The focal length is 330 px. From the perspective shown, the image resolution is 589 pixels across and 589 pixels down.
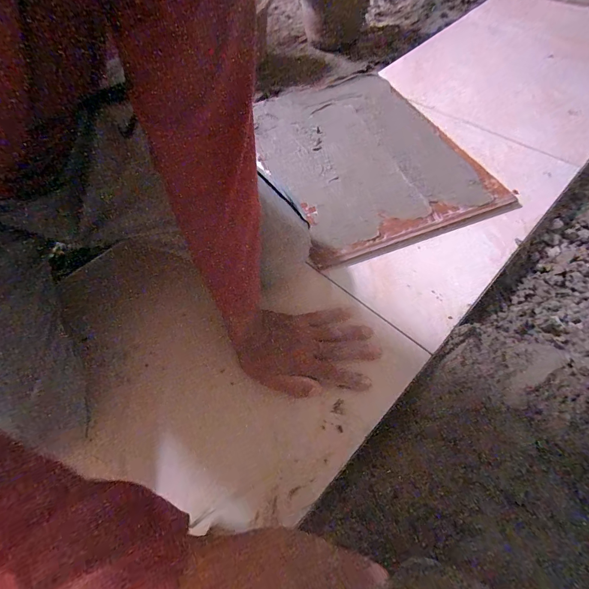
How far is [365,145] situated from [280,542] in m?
0.67

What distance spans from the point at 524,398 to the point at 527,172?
1.439ft

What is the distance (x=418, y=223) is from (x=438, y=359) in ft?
0.76

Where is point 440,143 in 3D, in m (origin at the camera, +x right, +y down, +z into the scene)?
(0.293, -0.304, 0.673)

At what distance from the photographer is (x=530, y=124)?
0.72 m

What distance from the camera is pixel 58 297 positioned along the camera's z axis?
15.36 inches

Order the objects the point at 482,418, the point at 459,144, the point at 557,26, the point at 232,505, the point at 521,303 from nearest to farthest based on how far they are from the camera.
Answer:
the point at 232,505
the point at 482,418
the point at 521,303
the point at 459,144
the point at 557,26

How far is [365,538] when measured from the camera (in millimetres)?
353

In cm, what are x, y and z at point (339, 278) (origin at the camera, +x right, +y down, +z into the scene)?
(6.8, -2.5, 51.1)

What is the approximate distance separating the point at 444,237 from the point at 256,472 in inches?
17.61

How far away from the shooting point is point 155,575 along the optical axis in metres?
0.23

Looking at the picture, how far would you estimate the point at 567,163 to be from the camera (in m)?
0.64

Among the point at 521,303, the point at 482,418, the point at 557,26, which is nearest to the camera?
the point at 482,418

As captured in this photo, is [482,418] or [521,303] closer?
[482,418]

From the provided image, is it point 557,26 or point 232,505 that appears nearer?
point 232,505

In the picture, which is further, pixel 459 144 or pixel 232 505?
pixel 459 144

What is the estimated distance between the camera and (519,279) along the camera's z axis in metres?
0.55

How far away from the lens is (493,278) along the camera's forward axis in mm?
514

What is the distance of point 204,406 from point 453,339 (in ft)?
1.13

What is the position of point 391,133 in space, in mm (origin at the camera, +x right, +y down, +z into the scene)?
(200, -333, 691)

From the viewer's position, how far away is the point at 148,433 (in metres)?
0.41

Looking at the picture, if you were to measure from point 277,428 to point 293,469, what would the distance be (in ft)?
0.16

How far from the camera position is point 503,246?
54.2 centimetres
